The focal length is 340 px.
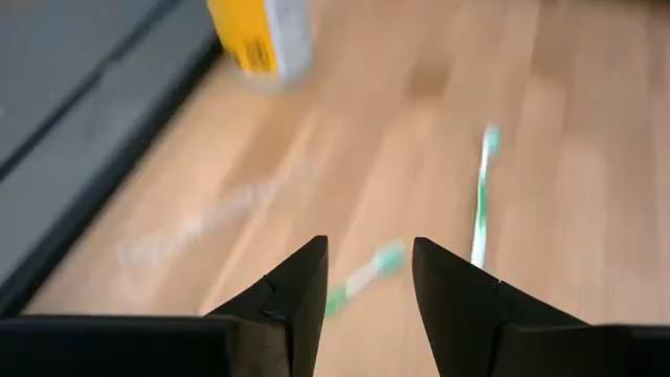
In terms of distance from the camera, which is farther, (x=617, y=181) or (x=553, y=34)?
(x=553, y=34)

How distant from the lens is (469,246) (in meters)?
0.323

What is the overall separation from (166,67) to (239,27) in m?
0.190

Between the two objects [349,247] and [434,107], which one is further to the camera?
[434,107]

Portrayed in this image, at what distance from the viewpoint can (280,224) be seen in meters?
0.336

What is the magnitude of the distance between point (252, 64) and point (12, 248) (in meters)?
0.310

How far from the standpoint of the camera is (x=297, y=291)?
0.222 feet

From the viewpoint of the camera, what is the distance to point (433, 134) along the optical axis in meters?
0.389

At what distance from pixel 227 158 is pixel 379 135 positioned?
17.2 cm

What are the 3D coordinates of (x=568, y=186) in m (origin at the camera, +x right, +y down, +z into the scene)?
(0.244, -0.005, 0.355)

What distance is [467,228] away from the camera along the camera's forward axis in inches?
13.08

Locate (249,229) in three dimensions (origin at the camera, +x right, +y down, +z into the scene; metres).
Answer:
(-0.087, 0.037, 0.333)

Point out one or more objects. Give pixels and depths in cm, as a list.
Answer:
- green brush [360, 278]: 31.0 cm
- cup [262, 38]: 36.0 cm

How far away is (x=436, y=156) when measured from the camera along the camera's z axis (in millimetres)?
374

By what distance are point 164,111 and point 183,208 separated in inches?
5.05

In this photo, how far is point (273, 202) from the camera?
34.8 cm

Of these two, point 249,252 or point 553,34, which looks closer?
point 249,252

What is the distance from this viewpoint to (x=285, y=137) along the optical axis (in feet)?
1.272
